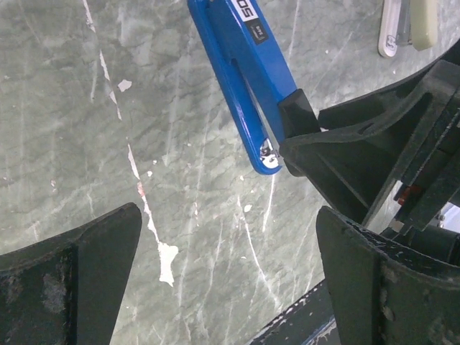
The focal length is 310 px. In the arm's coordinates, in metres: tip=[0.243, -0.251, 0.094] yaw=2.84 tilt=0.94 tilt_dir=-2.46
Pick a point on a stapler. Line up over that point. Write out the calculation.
Stapler: at (244, 79)
Going straight down, the gripper lands at: (153, 183)
Gap right in the image ≈ 0.059 m
Gap up in the image ≈ 0.074 m
Image right, in the arm's axes = (cos(yaw), sin(yaw)) = (cos(2.84), sin(2.84)) = (-0.955, 0.297)
Image up, in the arm's axes = (-sin(yaw), cos(yaw)) = (-0.297, -0.955)
Move = gap right × image right + gap up × image up = 0.059 × (-0.955, 0.297) + 0.074 × (-0.297, -0.955) = (-0.078, -0.053) m
Goal = tip + move = (0.243, -0.251) + (-0.078, -0.053) = (0.165, -0.304) m
Distance to move = √((-0.078)² + (-0.053)²) = 0.094 m
Lined up already (within 0.02 m)? 0.094 ≥ 0.02, so no
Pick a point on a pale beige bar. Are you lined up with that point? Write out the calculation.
Pale beige bar: at (424, 14)
Going straight down, the gripper lands at: (153, 183)
Gap right in the image ≈ 0.271 m
Gap up in the image ≈ 0.156 m
Image right, in the arm's axes = (cos(yaw), sin(yaw)) = (cos(2.84), sin(2.84)) = (-0.955, 0.297)
Image up, in the arm's axes = (-sin(yaw), cos(yaw)) = (-0.297, -0.955)
Move = gap right × image right + gap up × image up = 0.271 × (-0.955, 0.297) + 0.156 × (-0.297, -0.955) = (-0.305, -0.068) m
Goal = tip + move = (0.243, -0.251) + (-0.305, -0.068) = (-0.062, -0.319) m
Distance to move = √((-0.305)² + (-0.068)²) = 0.312 m
Lined up (within 0.02 m)? 0.312 ≥ 0.02, so no
